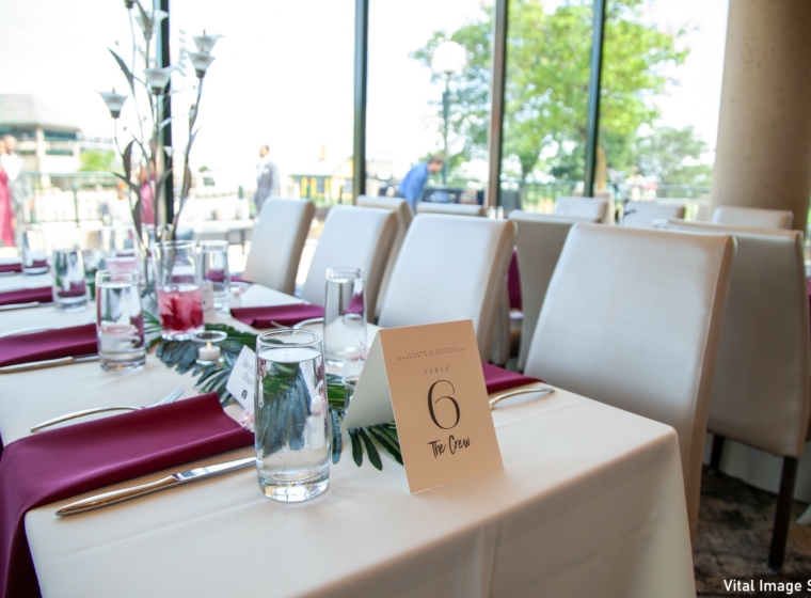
[INFO] depth to the drinking glass located at <290, 416>: 800 mm
[INFO] true distance the place card located at <429, 402> to the drinking glass located at <290, 416>: 144 mm
[INFO] the place card located at <429, 402> distance from lens: 875 mm
[INFO] camera-to-silver knife located at <154, 487> distance: 826 mm
[INFO] sensor-to-silver fork located at <105, 409> distance: 979 mm
[INFO] estimated depth of the tall glass vase located at <177, 289>: 1291 mm
[INFO] proximity winner the surface at <573, 370> vs the surface at <297, 415>: the surface at <297, 415>
